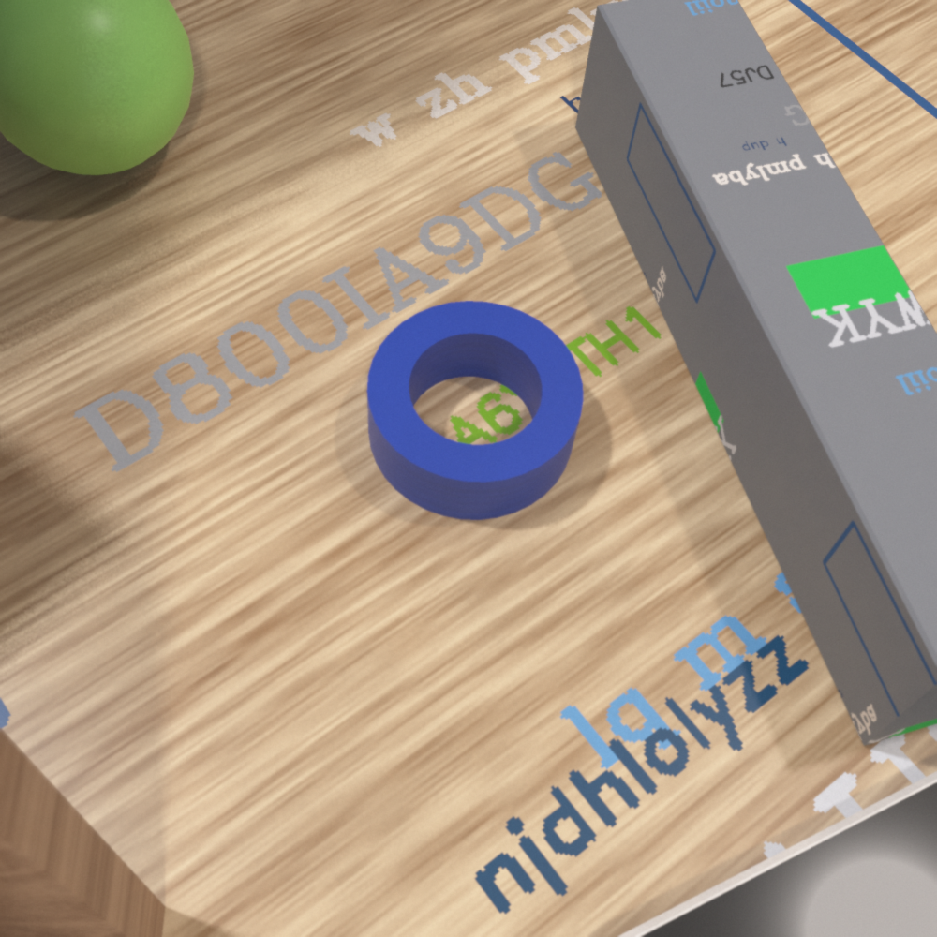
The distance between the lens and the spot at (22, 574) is 27.5 cm.
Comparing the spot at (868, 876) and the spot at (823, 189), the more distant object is the spot at (823, 189).
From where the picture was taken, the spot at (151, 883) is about 24.3 cm away.
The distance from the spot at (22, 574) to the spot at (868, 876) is 19.7 cm.
